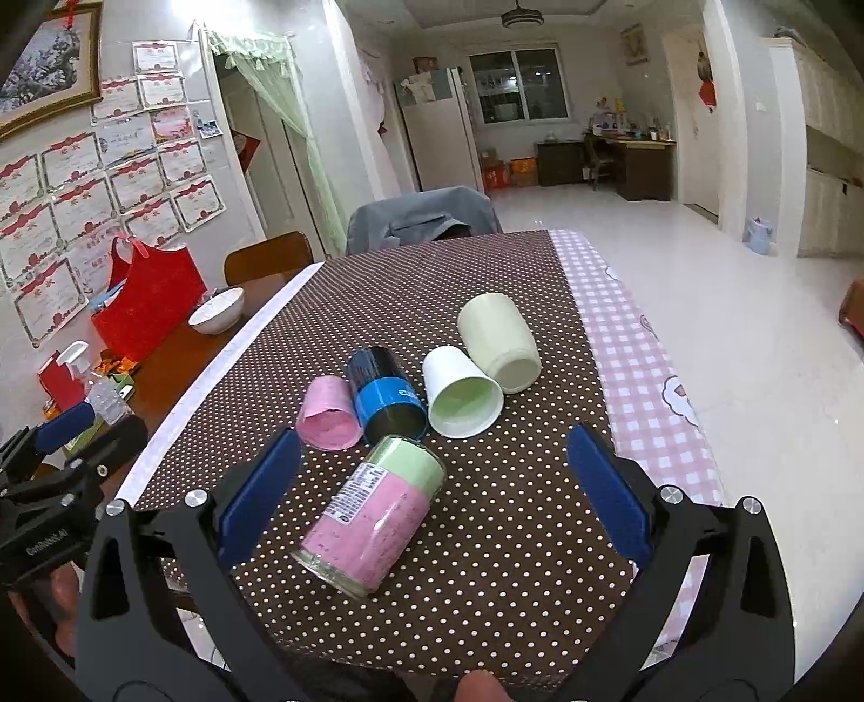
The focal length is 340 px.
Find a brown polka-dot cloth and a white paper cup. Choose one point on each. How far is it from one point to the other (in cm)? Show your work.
Brown polka-dot cloth: at (511, 576), depth ~ 19.8 cm
White paper cup: at (466, 400), depth ~ 32.2 cm
Gap in the image plane ~ 12.0 cm
Depth gap = 32.2 - 19.8 = 12.4 cm
Distance = sqrt(gap in the image plane**2 + depth gap**2) = sqrt(12.0**2 + 12.4**2) = 17.3 cm
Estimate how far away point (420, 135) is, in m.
3.346
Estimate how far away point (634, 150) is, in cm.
279.7
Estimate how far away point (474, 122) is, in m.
4.178
